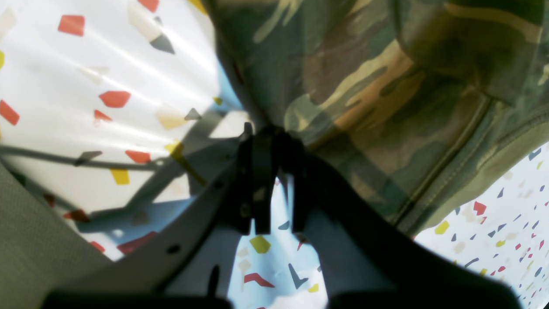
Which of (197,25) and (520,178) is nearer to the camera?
(197,25)

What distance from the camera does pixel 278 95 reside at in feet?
0.328

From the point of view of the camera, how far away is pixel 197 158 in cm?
10.1

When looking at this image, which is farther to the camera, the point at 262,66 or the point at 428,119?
the point at 428,119

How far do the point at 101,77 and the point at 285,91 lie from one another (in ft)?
0.221

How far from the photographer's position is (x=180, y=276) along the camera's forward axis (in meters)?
0.051

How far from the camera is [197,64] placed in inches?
3.68

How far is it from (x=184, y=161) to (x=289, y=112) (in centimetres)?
5.0

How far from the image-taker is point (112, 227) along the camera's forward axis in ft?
0.354

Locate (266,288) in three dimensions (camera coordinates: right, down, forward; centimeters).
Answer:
(-0.5, 8.6, 15.4)

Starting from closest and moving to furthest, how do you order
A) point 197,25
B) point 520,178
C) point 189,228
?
1. point 189,228
2. point 197,25
3. point 520,178

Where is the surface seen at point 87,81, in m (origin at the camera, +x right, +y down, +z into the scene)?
(-0.065, -0.025, 0.082)

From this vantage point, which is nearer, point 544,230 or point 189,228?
point 189,228

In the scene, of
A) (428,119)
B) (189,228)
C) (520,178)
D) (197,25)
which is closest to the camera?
(189,228)

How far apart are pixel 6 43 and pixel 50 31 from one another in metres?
0.012

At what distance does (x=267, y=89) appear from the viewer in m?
0.097

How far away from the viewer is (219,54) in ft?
0.296

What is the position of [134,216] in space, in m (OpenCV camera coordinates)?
(-0.064, 0.028, 0.110)

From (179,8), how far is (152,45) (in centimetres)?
1.6

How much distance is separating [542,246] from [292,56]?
0.412m

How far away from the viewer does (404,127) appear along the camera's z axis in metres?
0.132

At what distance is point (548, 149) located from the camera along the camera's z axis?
0.656 feet
